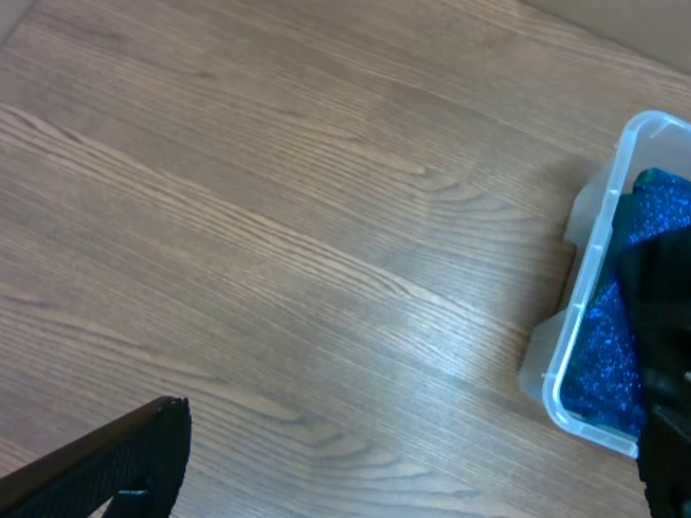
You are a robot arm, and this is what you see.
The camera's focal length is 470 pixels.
how far left-right is the sparkly blue cloth at x=667, y=203 relative to the hand
(Unit: inches) Roughly is fine. Answer: 8 inches to the right
Question for the scene: gripper goes 20 inches ahead in its facing direction — is the sparkly blue cloth at x=667, y=203 still beyond it? (yes/no) Answer: no
